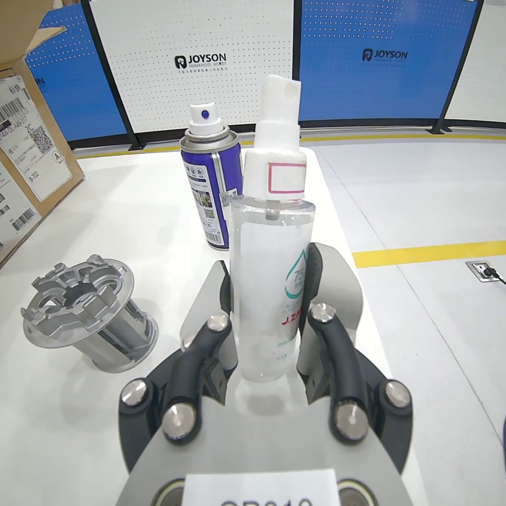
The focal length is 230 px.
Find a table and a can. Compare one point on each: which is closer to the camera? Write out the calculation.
Table: pixel (120, 205), depth ≈ 26.8 cm
Can: pixel (211, 191), depth ≈ 17.7 cm
Compare the depths: 17.7 < 26.8
Answer: can
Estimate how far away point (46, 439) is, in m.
0.118
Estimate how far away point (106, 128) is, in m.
2.093
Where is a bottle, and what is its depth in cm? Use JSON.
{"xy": [271, 220], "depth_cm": 8.6}
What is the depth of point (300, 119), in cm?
219.1
